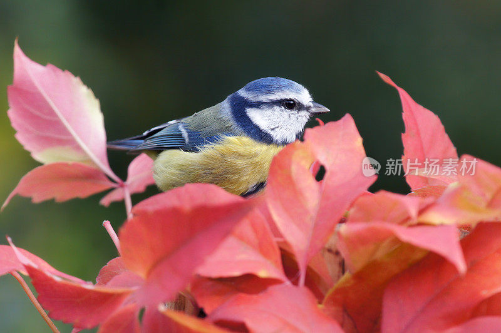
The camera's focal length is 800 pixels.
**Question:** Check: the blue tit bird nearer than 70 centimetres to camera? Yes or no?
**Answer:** yes

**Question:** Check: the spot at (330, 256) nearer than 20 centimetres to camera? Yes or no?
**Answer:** yes

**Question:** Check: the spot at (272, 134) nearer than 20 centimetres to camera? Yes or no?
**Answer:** no

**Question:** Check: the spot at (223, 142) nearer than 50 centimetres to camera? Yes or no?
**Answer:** yes

